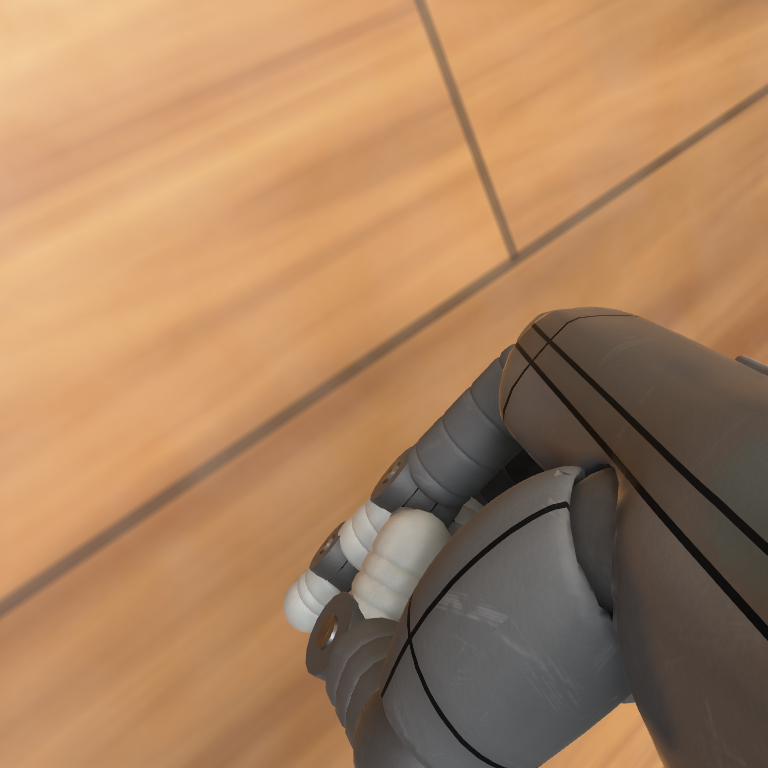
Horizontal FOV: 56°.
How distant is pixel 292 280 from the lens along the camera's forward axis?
0.23 meters

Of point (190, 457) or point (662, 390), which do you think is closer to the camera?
point (662, 390)

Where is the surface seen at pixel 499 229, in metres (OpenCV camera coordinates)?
(0.044, -0.059, 0.278)

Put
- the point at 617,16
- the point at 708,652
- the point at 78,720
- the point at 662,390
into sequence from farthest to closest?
1. the point at 617,16
2. the point at 78,720
3. the point at 662,390
4. the point at 708,652

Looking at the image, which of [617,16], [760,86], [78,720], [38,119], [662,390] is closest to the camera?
[662,390]

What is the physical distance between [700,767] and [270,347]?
7.48 inches

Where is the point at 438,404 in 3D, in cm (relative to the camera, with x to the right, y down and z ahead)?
(2.0, 0.8, 27.1)

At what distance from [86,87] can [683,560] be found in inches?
7.74

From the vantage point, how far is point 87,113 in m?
0.20

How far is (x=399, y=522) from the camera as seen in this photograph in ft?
0.40

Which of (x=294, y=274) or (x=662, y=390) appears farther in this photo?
(x=294, y=274)

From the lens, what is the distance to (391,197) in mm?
251

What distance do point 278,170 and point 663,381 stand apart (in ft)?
0.57

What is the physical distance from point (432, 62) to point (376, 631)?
0.21 metres

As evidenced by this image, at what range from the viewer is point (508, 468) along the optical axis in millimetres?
139

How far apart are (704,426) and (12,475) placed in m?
0.18

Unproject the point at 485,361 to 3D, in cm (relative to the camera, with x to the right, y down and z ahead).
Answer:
(3.9, -0.9, 28.1)

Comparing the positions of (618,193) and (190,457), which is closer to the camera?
(190,457)

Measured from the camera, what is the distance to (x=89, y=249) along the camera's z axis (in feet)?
0.66

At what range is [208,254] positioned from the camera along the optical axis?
0.719ft

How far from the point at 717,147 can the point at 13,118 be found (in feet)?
0.98

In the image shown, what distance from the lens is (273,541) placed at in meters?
0.24

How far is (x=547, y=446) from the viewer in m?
0.10
